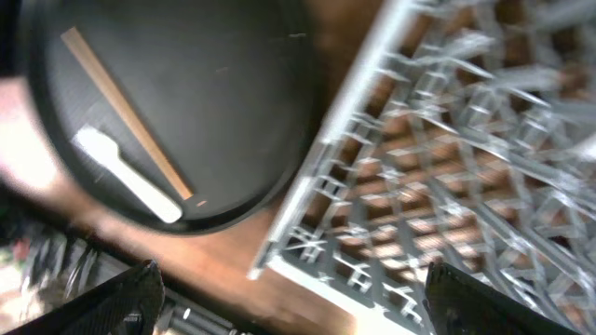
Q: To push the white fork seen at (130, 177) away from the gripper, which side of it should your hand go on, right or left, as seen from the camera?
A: right
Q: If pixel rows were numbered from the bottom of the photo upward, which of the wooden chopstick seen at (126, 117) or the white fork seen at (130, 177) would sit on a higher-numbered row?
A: the wooden chopstick
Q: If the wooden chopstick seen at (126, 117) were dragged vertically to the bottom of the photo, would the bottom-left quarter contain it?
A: yes
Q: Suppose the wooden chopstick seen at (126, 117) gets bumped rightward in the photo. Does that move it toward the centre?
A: yes
